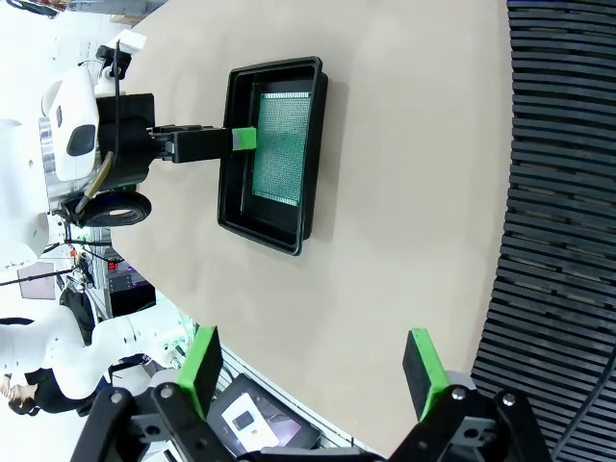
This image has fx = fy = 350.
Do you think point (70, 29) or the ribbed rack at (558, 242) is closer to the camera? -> ribbed rack at (558, 242)
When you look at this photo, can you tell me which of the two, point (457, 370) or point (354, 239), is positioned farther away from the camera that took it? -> point (354, 239)
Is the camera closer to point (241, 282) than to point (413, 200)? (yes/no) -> no
